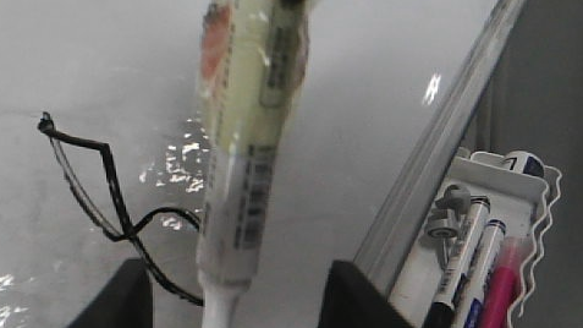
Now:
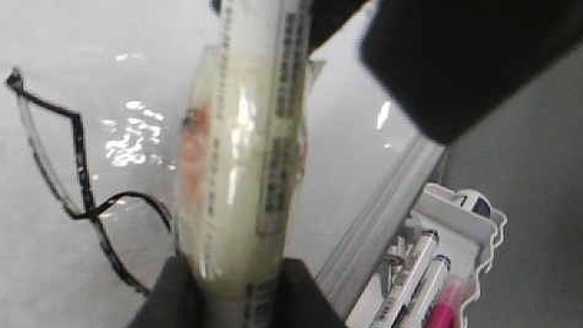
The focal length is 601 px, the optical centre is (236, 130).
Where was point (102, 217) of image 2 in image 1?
[139, 235]
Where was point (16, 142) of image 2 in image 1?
[54, 180]
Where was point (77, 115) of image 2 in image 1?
[105, 146]
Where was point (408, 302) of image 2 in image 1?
[467, 271]
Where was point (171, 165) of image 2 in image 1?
[198, 177]
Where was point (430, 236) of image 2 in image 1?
[481, 203]
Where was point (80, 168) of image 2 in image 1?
[114, 193]
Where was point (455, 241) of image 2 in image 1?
[507, 204]
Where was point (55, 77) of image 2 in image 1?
[81, 115]
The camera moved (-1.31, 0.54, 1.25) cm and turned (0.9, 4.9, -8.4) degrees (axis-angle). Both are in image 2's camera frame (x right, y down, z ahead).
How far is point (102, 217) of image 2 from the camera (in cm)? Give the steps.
In image 1: (139, 235)
Lens distortion: small
With the camera's turn undone = (139, 235) rotated by (-0.9, -4.9, 8.4) degrees = (70, 227)
Disparity in x = 70 − 102 = -32 px
Pixels from centre = 70 − 236 = -166 px
Depth = (focal length × move right − pixels from centre × move ahead) / disparity = (601 × (-1.31) − (-166) × 1.25) / (-32) = (-787.31 − (-207.5)) / (-32) = -579.81 / (-32) = 18.1 cm
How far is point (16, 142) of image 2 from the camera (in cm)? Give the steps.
In image 1: (54, 180)
Lens distortion: small
With the camera's turn undone = (54, 180) rotated by (-0.9, -4.9, 8.4) degrees = (-10, 159)
Disparity in x = -10 − 16 = -26 px
Pixels from centre = -10 − 236 = -246 px
Depth = (focal length × move right − pixels from centre × move ahead) / disparity = (601 × (-1.31) − (-246) × 1.25) / (-26) = (-787.31 − (-307.5)) / (-26) = -479.81 / (-26) = 18.5 cm
